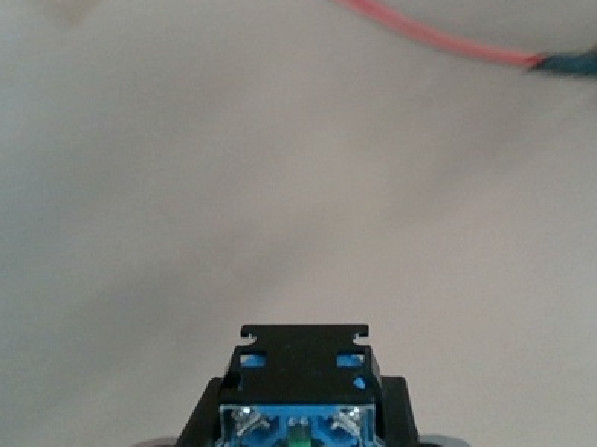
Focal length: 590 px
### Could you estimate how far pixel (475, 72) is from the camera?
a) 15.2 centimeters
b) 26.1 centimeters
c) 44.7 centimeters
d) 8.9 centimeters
b)

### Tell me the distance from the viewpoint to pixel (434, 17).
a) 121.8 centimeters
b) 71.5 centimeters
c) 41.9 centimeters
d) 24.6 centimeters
d)

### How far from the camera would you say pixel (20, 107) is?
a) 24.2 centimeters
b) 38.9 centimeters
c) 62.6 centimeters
a)

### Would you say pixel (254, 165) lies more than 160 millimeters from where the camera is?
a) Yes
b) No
a)

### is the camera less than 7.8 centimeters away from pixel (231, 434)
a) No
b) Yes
a)

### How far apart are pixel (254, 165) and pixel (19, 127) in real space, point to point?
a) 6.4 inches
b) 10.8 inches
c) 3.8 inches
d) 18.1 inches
c)

